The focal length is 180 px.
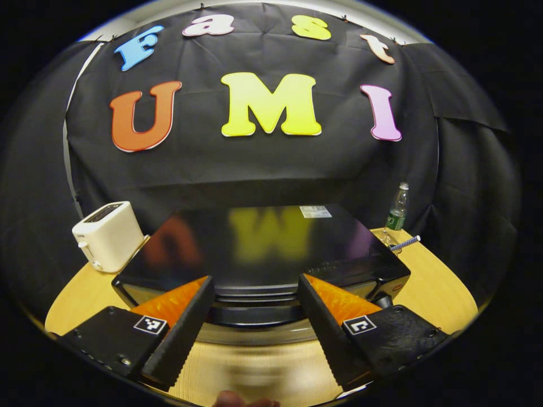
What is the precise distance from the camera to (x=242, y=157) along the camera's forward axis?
0.542 metres

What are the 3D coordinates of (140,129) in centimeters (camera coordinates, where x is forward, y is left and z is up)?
(44.4, 43.8, 29.3)

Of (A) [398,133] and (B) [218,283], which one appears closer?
(B) [218,283]

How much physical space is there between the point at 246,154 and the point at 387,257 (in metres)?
0.495

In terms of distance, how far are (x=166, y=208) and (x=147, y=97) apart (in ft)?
1.531

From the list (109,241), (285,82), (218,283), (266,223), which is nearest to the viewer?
(218,283)

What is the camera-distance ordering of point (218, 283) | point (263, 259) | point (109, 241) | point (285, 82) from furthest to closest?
point (285, 82), point (109, 241), point (263, 259), point (218, 283)

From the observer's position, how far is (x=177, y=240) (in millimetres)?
190

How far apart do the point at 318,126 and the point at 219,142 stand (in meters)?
0.330

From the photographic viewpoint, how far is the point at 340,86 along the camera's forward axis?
0.498m

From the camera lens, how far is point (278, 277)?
0.141m

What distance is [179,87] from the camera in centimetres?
42.5

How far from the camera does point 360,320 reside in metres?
0.065

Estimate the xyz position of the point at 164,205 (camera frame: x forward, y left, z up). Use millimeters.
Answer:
(534, 361, -6)

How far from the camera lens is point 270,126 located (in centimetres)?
52.6

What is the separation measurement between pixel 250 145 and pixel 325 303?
531mm

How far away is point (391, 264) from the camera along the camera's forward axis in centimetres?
14.5

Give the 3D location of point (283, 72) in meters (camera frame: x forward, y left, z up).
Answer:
(0.465, -0.051, 0.513)

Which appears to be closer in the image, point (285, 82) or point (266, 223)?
point (266, 223)

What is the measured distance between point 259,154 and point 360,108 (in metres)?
0.436

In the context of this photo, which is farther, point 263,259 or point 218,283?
point 263,259

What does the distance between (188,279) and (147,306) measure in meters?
0.058

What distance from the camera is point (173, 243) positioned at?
184mm
